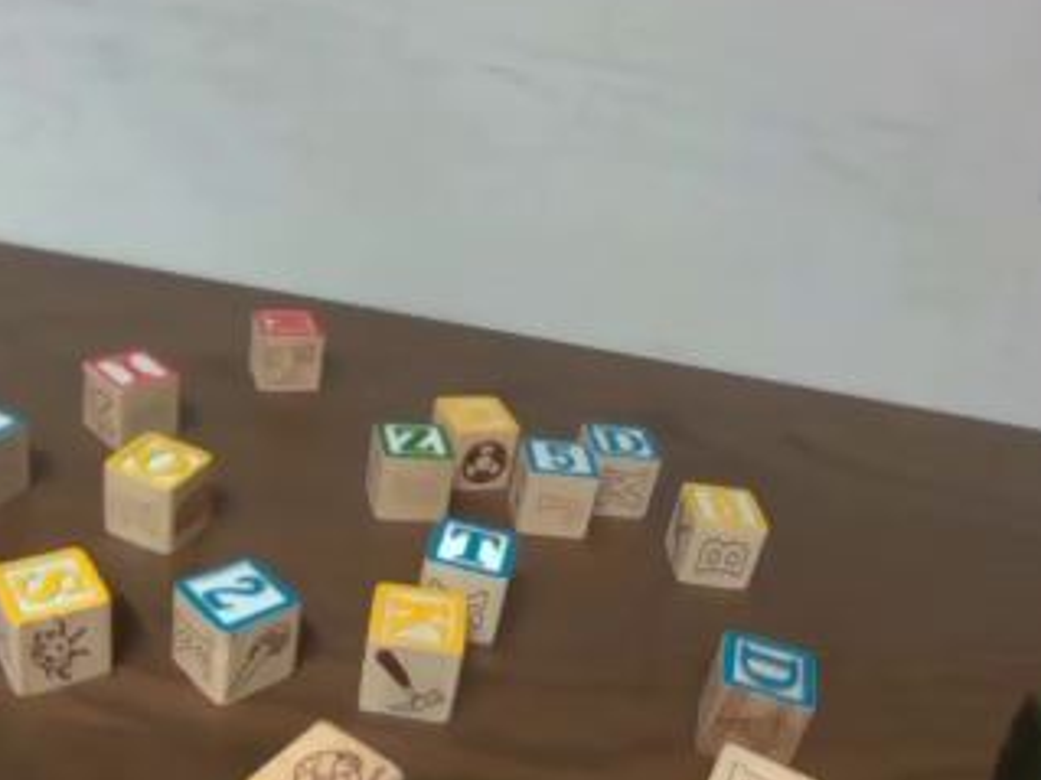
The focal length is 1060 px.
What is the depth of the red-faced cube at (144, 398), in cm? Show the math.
True size ≈ 3.7 cm
Endpoints: (86, 398), (177, 398)
Size in the image = 177 − 86 = 91 px
Distance = focal length × true size ÷ size in the image = 1060 × 3.7 ÷ 91 = 43.1 cm
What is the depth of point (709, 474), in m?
0.52
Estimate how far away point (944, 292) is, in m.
0.59
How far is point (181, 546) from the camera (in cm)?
39.8
